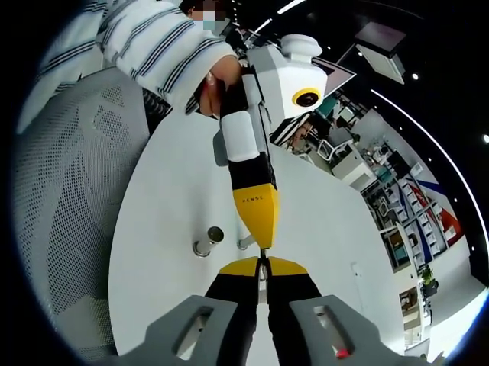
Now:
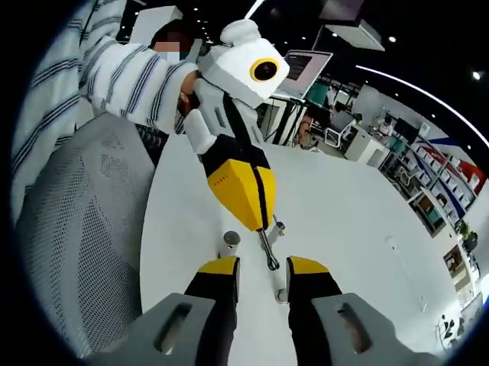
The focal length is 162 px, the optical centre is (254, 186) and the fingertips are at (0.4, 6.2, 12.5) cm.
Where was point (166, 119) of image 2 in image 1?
[180, 95]
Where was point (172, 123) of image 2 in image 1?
[185, 101]
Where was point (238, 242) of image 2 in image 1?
[221, 239]
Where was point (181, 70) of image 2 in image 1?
[217, 48]
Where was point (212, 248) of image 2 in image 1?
[189, 237]
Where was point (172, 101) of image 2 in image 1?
[195, 78]
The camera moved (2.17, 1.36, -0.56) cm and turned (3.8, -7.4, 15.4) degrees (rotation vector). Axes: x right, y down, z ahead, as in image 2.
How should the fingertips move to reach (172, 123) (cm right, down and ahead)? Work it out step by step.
Match in image 1: (185, 101)
Lens distortion: noticeable, but triangulation still works here
Corrected for the turn = (185, 101) rotated by (-3.8, 7.4, -15.4) degrees = (193, 135)
Shift in x = 193 - 172 = 21 px
Pixels from centre = 193 - 254 = -61 px
Depth = (focal length · move right - pixels from centre · move ahead) / shift = (162 · 2.17 - (-61) · (-0.56)) / 21 = (351.54 - 34.16) / 21 = 317.38 / 21 = 15.1 cm
Right of the camera ≈ -8.9 cm
Down from the camera ≈ -6.9 cm
Offset = (right, down, depth) - fingertips = (-8.9, -6.9, 15.1) - (0.4, 6.2, 12.5) = (-9.3, -13.1, 2.6) cm
Between the fingers? no
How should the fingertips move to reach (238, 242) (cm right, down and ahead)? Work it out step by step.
Match in image 1: (221, 239)
Lens distortion: small
Corrected for the turn = (221, 239) rotated by (-3.8, 7.4, -15.4) degrees = (258, 255)
Shift in x = 258 - 238 = 20 px
Pixels from centre = 258 - 254 = 4 px
Depth = (focal length · move right - pixels from centre · move ahead) / shift = (162 · 2.17 - 4 · (-0.56)) / 20 = (351.54 - (-2.24)) / 20 = 353.78 / 20 = 17.7 cm
Right of the camera ≈ -1.9 cm
Down from the camera ≈ 6.3 cm
Offset = (right, down, depth) - fingertips = (-1.9, 6.3, 17.7) - (0.4, 6.2, 12.5) = (-2.3, 0.1, 5.2) cm
Between the fingers? no
